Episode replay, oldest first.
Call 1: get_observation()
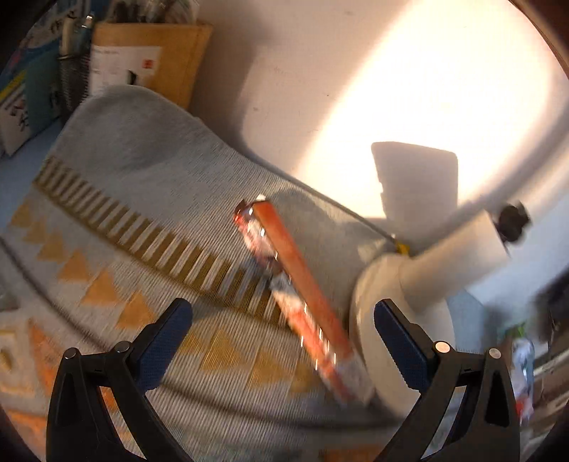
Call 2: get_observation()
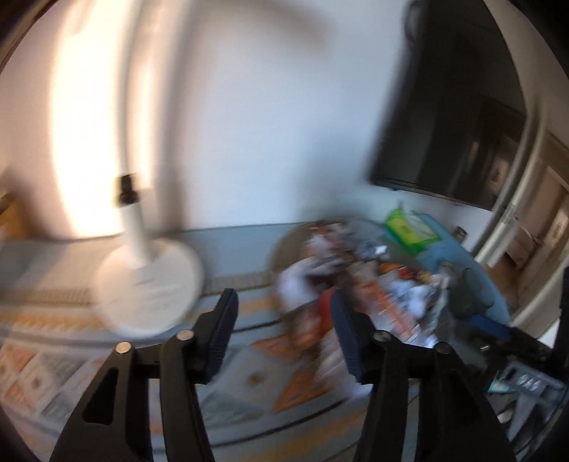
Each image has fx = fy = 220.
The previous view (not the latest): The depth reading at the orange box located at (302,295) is 12.4 centimetres.
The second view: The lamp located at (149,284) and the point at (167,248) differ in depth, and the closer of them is the lamp located at (149,284).
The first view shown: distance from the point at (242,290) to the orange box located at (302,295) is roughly 3.6 centimetres
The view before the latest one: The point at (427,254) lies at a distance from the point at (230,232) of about 16.1 centimetres.
